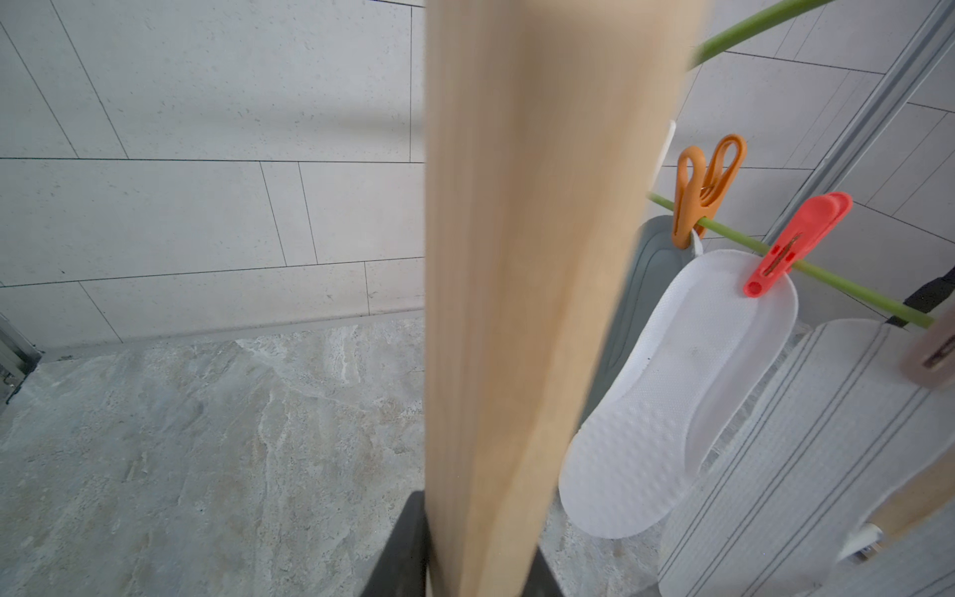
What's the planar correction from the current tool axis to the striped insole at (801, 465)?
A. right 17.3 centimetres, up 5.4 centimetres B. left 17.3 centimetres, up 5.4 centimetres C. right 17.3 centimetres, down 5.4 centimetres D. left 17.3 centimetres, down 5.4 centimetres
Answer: C
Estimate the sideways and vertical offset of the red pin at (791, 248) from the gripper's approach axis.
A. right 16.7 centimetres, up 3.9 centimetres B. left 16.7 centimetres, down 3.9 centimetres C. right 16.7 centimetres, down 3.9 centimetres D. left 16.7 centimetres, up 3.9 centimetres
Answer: A
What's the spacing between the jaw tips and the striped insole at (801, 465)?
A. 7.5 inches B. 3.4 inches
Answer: A
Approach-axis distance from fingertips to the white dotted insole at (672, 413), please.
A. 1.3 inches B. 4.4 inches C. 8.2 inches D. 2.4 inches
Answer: B
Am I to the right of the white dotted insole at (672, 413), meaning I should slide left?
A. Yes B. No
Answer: B
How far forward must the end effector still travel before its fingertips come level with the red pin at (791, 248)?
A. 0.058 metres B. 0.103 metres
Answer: B
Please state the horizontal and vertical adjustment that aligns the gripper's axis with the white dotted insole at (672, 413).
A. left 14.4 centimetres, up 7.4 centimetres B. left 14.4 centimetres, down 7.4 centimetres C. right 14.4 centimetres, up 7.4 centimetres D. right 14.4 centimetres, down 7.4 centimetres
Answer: D
